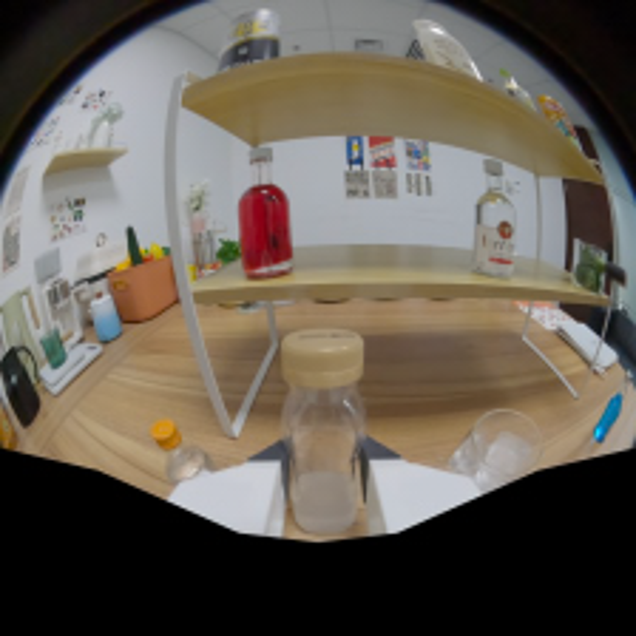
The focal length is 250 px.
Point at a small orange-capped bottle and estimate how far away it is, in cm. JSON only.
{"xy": [183, 461], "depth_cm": 12.2}
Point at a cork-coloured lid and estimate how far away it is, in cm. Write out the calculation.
Location: (310, 359)
Edge pixels: (282, 359), (362, 359)
Span in the image = 362 − 282 = 80 px
True span ≈ 3.2 cm
Depth = focal length × true span / span in the image = 250 × 3.2 / 80 = 10.0 cm
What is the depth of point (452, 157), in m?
1.502
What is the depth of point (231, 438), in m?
0.226
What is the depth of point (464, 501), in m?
0.050
